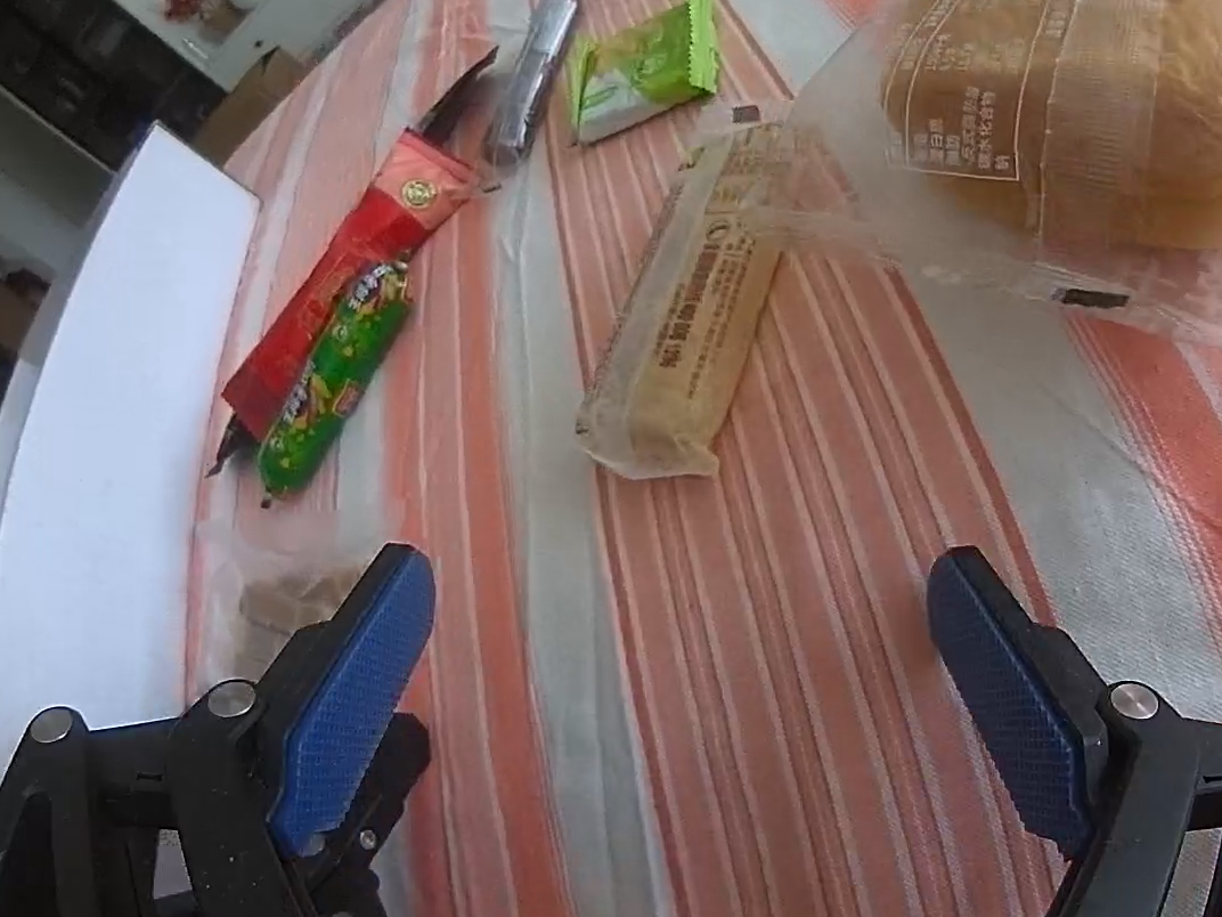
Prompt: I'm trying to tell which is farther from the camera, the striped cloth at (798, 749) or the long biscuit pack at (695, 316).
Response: The long biscuit pack is farther.

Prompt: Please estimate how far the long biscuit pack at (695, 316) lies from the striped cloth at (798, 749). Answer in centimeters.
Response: Close to 9.3 centimeters.

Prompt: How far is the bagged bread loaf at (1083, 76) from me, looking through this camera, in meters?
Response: I'd estimate 0.084 meters.

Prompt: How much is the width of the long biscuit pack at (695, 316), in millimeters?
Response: Something like 31 millimeters.

